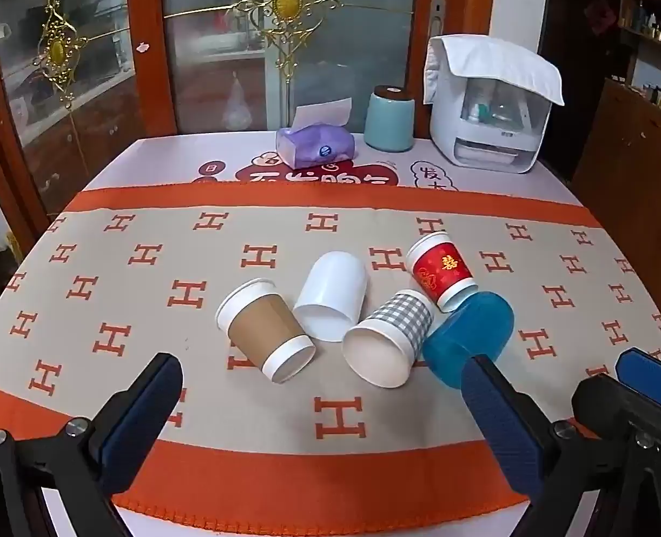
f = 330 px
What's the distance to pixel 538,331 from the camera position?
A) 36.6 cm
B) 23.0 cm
A)
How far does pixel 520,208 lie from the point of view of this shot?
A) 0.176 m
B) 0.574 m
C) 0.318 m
B)
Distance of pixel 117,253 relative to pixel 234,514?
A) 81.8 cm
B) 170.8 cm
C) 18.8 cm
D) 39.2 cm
D)
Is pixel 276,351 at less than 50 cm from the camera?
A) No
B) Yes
B)
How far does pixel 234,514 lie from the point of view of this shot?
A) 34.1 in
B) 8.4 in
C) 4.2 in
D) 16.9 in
B)
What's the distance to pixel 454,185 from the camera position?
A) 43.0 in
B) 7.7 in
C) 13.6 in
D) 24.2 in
D)
